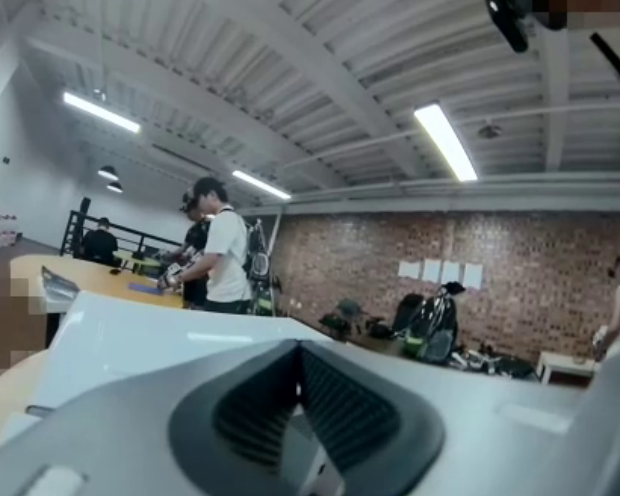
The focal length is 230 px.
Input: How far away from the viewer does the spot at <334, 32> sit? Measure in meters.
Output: around 1.26 m
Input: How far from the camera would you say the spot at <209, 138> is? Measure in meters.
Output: around 3.25 m
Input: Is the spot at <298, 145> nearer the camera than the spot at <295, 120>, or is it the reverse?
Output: the spot at <295, 120>
